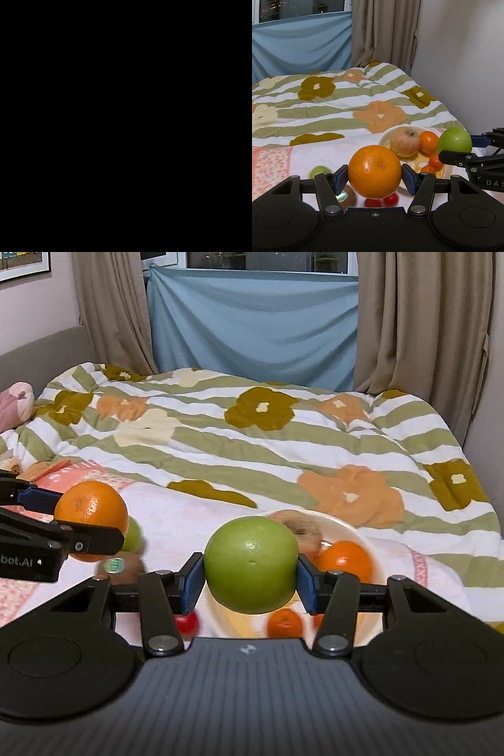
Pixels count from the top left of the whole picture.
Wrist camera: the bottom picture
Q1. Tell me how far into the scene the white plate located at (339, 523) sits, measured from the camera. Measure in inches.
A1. 13.2 in

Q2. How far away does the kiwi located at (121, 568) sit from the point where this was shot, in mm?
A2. 283 mm

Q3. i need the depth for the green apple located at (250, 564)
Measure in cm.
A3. 12.0 cm

